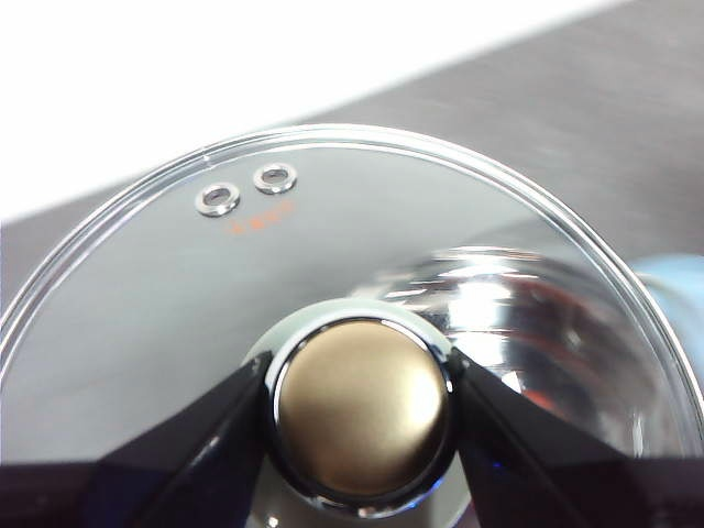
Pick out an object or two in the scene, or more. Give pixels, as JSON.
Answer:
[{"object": "glass lid", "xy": [165, 297]}]

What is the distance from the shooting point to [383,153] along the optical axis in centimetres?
25.1

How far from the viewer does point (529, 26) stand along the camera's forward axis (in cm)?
81.6

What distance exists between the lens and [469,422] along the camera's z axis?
0.11 metres

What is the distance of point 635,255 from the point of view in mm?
543

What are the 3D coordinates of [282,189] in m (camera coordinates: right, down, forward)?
(-0.037, -0.036, 0.236)

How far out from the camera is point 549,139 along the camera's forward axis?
688mm

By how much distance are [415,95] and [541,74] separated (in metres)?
0.20

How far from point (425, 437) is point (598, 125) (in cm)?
70.5

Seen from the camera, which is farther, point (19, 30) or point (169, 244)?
point (19, 30)

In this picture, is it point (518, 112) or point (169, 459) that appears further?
point (518, 112)

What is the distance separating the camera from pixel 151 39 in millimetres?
616

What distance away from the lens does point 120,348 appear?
19.5cm

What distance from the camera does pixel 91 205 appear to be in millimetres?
737

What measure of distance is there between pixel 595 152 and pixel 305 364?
65.8cm

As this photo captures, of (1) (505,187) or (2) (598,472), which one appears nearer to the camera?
(2) (598,472)

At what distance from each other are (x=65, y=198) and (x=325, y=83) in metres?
0.41

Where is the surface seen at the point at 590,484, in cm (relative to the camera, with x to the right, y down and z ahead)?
(3.0, 2.8, 6.5)
